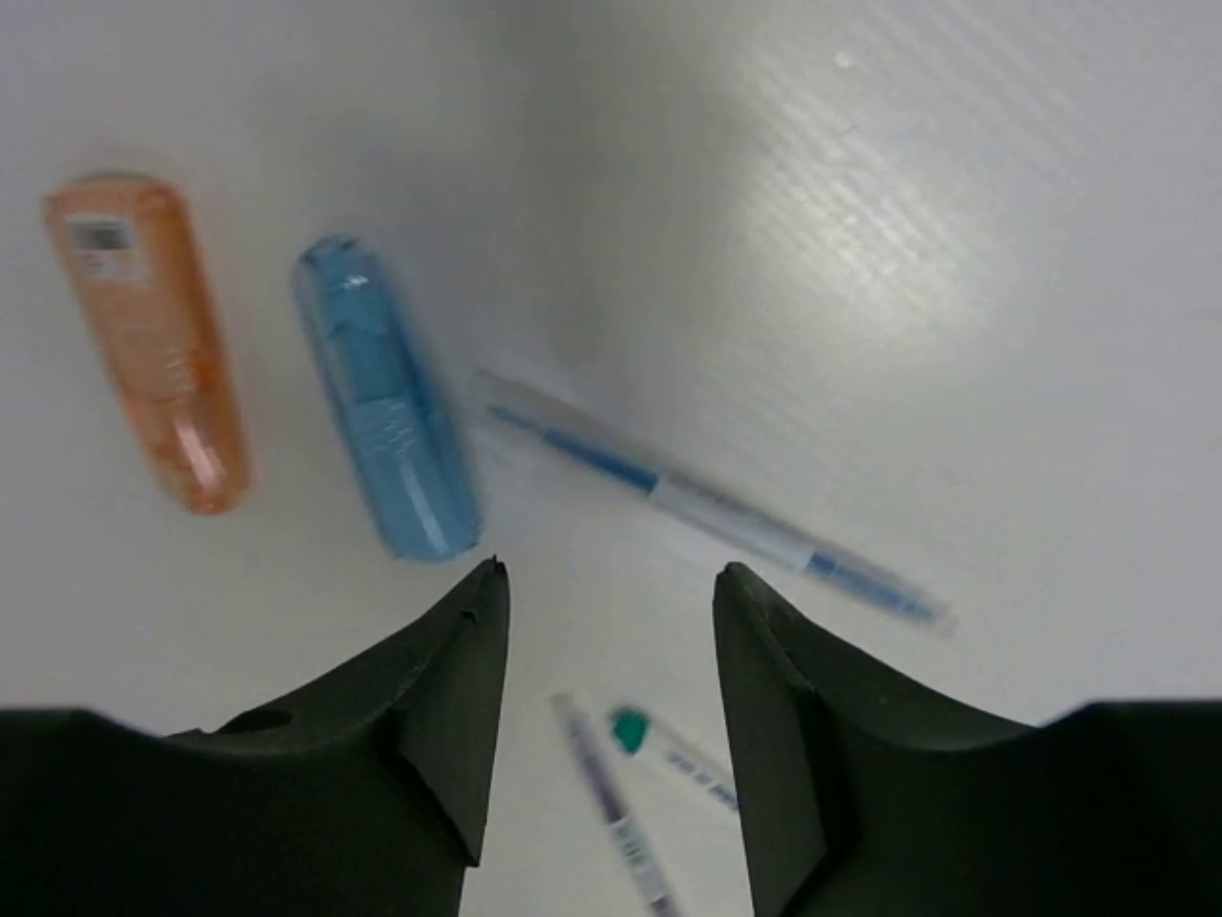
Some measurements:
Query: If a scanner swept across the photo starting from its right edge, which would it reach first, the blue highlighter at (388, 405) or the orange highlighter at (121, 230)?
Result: the blue highlighter
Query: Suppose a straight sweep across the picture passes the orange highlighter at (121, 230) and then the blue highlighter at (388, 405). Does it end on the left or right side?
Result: right
